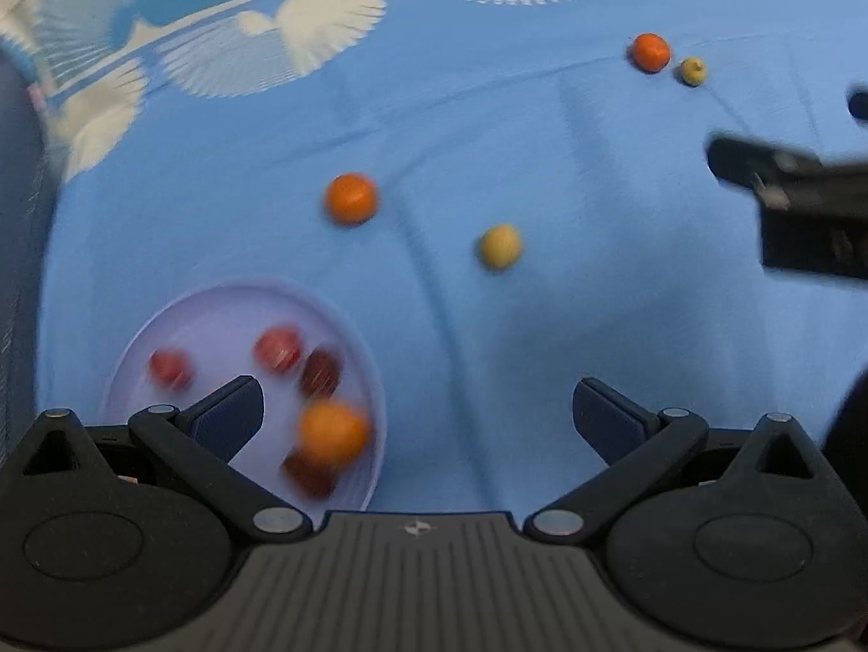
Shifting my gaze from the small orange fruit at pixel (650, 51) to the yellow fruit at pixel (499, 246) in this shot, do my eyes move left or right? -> left
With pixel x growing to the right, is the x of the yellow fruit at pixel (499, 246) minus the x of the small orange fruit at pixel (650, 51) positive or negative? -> negative
